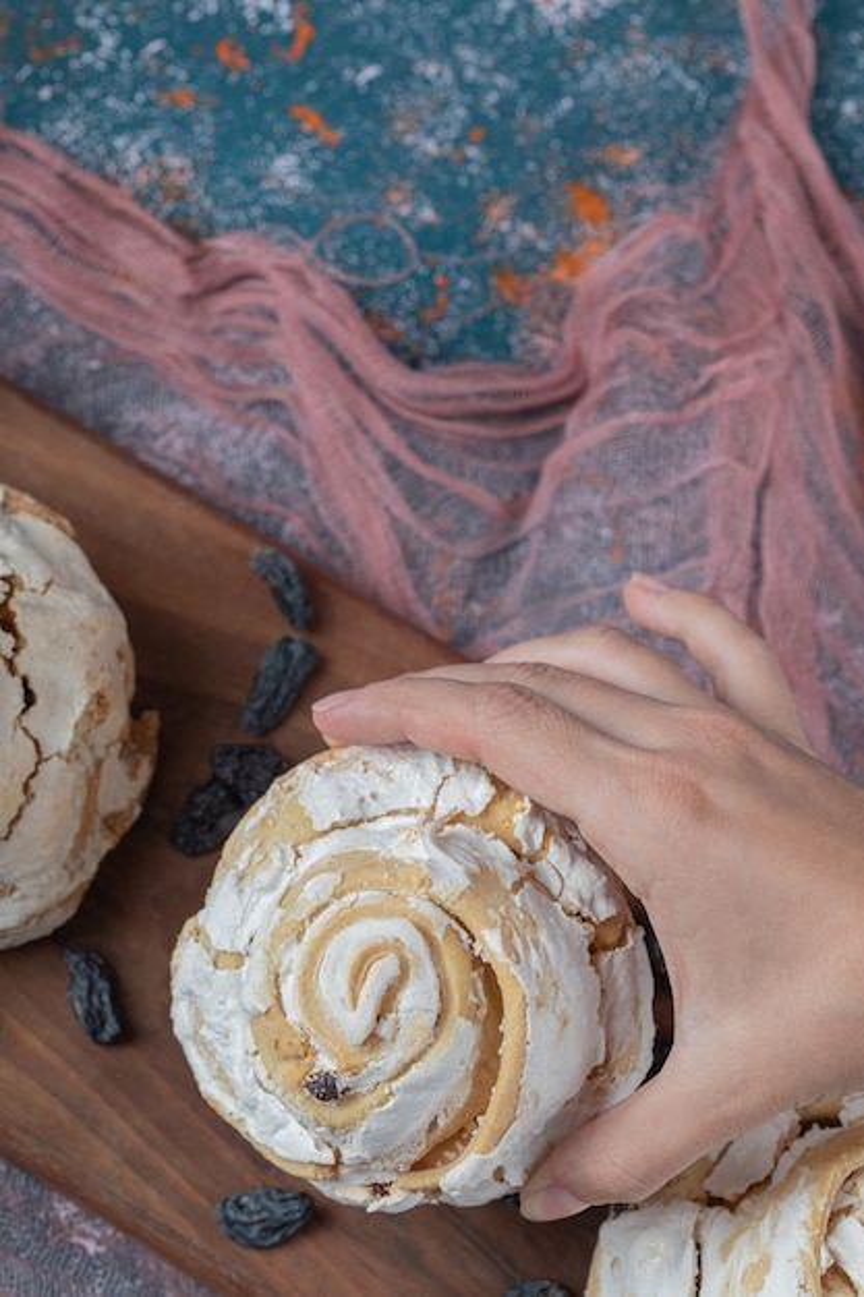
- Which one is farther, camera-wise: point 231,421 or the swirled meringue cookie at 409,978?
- Point 231,421.
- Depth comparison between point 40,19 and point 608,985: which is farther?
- Point 40,19.
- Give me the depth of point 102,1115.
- 0.572 m.
